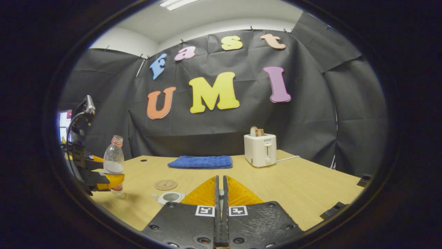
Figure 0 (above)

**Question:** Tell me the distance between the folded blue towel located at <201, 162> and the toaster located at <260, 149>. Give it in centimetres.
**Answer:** 31.4 cm.

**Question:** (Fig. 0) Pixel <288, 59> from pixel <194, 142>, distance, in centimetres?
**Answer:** 104.7 cm.

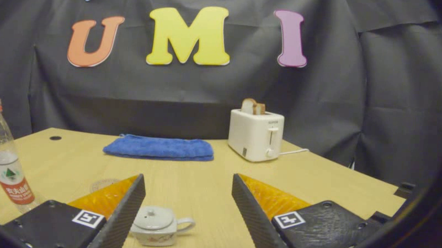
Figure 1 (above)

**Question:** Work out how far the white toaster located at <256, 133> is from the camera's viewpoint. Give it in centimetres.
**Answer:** 52.8 cm.

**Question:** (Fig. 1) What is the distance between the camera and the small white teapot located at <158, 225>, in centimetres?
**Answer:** 16.2 cm.

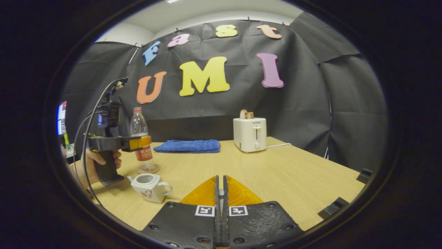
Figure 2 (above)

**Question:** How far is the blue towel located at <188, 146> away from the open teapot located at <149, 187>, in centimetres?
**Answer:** 39.8 cm.

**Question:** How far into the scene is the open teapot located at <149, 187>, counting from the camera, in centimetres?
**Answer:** 12.9 cm.

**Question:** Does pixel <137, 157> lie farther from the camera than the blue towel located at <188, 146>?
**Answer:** No.

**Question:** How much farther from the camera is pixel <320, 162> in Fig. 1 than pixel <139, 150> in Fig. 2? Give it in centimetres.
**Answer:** 26.6 cm.

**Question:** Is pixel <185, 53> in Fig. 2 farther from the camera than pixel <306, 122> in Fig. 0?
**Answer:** Yes.

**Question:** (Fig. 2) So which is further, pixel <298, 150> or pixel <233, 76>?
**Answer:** Pixel <233, 76>.

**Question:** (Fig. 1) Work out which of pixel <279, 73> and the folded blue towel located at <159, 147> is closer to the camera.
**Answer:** The folded blue towel located at <159, 147>.

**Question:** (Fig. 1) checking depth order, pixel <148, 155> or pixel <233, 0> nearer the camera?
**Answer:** Pixel <148, 155>.

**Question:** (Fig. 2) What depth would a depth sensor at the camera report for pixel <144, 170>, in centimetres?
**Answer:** 26.8 cm.

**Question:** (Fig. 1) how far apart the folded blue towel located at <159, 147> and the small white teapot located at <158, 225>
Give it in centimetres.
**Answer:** 41.5 cm.

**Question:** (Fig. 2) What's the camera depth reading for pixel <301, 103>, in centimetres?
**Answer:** 59.1 cm.

